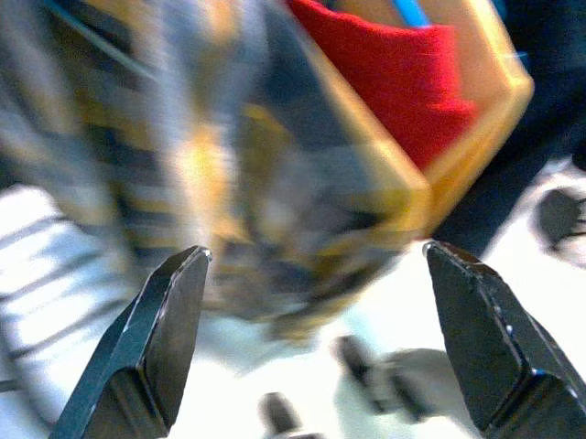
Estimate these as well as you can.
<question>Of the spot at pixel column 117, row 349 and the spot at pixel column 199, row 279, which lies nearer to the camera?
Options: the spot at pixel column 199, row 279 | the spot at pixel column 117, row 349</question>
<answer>the spot at pixel column 117, row 349</answer>
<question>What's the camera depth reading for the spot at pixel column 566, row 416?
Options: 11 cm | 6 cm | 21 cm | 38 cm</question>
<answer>6 cm</answer>
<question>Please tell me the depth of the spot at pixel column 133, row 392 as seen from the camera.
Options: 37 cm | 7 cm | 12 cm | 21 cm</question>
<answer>7 cm</answer>
